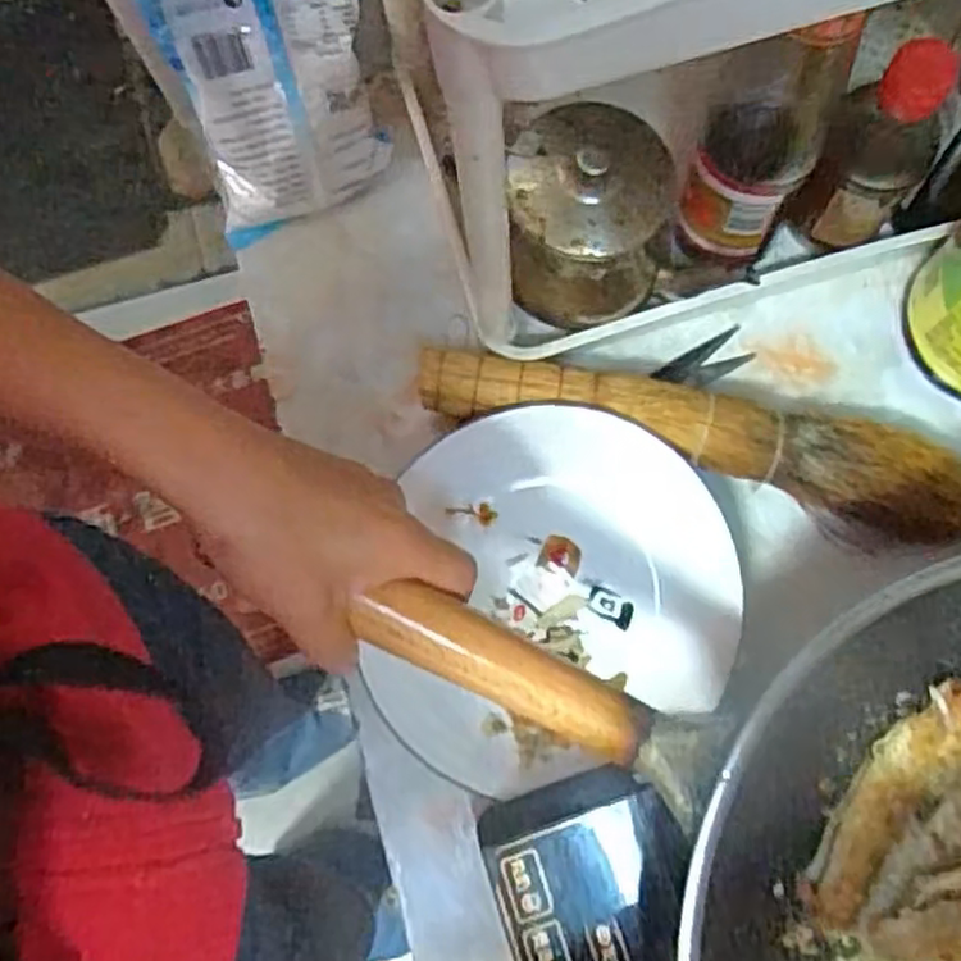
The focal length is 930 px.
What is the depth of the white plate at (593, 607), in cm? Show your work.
Edges: (523, 406), (523, 795)
True span ≈ 19.8 cm
Apparent span = 795 - 406 = 389 px
Depth = focal length · true span / apparent span = 930 · 19.8 / 389 = 47.3 cm
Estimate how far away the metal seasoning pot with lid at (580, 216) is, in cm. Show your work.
Edges: (590, 101), (590, 328)
True span ≈ 11.7 cm
Apparent span = 328 - 101 = 227 px
Depth = focal length · true span / apparent span = 930 · 11.7 / 227 = 47.9 cm
